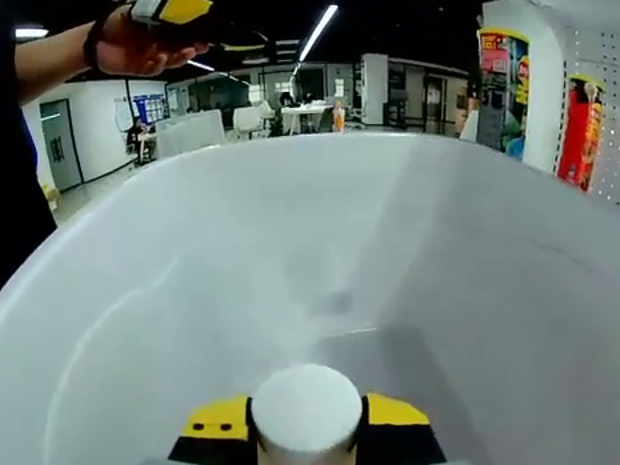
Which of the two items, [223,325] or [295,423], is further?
[223,325]

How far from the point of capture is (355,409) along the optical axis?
0.079m

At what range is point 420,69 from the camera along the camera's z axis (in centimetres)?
567.5

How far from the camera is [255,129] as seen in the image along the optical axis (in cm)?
552.8

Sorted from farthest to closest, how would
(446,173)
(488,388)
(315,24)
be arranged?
(315,24), (446,173), (488,388)

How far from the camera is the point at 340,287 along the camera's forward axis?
29.4cm

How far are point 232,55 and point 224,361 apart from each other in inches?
275.33

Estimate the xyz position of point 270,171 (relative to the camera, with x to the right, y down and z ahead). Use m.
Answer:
(-0.034, -0.053, 0.234)

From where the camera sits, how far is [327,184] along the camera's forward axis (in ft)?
0.816

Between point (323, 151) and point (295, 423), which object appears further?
point (323, 151)

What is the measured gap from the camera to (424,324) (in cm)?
27.4

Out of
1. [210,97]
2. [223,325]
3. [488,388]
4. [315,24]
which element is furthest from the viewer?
[210,97]

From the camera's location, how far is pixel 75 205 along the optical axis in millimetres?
3193

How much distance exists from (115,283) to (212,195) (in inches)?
4.67

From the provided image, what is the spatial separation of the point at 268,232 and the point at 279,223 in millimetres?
13

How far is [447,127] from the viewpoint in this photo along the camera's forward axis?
20.291 feet

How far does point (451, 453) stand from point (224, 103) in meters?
6.949

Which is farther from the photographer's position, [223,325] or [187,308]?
[223,325]

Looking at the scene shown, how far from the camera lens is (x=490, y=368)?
0.584ft

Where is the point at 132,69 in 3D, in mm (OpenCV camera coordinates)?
(-198, -191, 232)

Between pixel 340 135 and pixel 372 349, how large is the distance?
231 millimetres

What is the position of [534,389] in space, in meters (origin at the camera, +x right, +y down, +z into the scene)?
(0.161, 0.106, 0.128)

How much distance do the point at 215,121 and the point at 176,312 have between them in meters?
1.906
